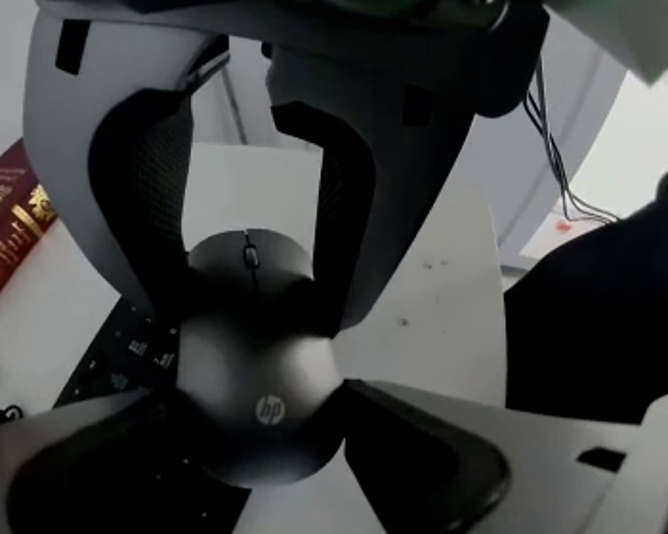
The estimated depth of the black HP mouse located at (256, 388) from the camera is 7.5 cm.
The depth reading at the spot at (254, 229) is 12.6 cm.
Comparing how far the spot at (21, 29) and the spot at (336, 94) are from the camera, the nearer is the spot at (336, 94).
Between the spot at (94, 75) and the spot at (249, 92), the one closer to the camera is the spot at (94, 75).
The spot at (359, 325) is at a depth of 18.5 cm.
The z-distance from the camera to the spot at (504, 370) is 17.5 cm.
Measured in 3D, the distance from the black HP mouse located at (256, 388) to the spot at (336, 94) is 8.0 cm.
